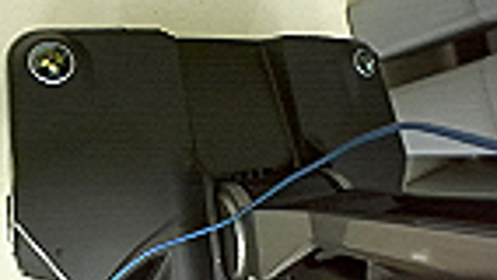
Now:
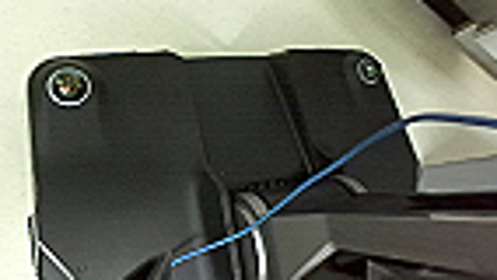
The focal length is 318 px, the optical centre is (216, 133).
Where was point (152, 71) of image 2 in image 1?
[140, 51]
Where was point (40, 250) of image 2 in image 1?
[15, 230]
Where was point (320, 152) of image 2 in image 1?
[309, 142]
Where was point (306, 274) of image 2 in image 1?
[285, 269]
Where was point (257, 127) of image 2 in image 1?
[247, 115]
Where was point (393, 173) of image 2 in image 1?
[381, 168]
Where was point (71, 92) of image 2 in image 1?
[53, 70]
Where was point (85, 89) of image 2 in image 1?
[68, 67]
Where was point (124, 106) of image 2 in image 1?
[109, 87]
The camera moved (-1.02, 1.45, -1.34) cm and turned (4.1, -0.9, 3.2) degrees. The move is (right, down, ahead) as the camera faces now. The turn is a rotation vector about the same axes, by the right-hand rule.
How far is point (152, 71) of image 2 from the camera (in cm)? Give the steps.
In image 1: (140, 51)
Lens distortion: small
Corrected for the turn = (140, 51) rotated by (-4.1, 0.9, -3.2) degrees = (143, 79)
Parallax in x = 143 - 152 = -9 px, too small to triangulate
Depth ~ 47.6 cm
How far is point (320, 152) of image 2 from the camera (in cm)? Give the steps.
In image 1: (309, 142)
Lens distortion: small
Corrected for the turn = (309, 142) rotated by (-4.1, 0.9, -3.2) degrees = (316, 160)
Parallax in y = 160 - 152 = 8 px, too small to triangulate
Depth ~ 52.9 cm
